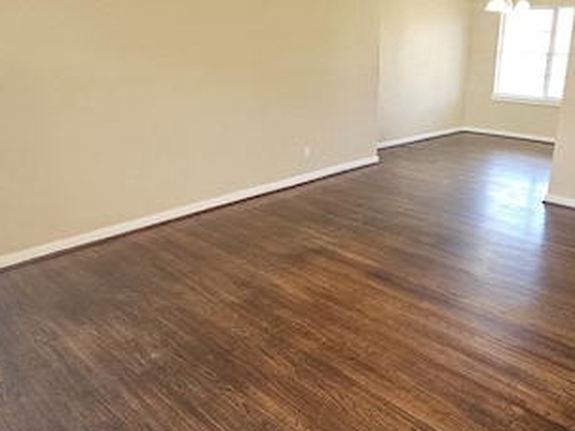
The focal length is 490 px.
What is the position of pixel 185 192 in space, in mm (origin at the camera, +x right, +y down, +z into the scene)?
(-832, -207, 4390)

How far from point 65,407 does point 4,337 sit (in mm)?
765

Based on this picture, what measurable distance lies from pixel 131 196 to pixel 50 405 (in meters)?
2.05

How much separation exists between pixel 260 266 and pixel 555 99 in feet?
19.2

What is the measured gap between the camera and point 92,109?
3.69 m

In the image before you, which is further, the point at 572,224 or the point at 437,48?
the point at 437,48

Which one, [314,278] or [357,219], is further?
[357,219]

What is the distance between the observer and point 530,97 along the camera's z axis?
23.3 feet

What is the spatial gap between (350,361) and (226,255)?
1.50m

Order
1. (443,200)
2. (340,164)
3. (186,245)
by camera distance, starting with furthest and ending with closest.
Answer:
(340,164), (443,200), (186,245)

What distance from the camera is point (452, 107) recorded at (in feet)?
25.3

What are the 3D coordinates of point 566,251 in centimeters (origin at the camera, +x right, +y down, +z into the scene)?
(209, 27, 337)

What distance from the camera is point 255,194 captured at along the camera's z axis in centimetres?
490

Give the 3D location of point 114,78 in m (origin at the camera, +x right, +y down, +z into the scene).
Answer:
(-1.21, -1.00, 3.74)

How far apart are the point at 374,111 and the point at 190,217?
8.75 feet

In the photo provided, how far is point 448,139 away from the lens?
7.37 metres

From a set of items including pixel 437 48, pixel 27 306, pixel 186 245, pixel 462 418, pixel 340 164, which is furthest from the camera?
pixel 437 48

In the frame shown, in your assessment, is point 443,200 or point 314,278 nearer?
point 314,278

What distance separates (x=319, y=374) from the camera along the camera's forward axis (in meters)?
2.29

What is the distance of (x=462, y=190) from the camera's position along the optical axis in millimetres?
4867

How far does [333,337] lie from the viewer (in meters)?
2.56

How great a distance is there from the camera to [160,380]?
235cm

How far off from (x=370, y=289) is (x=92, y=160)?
7.32ft
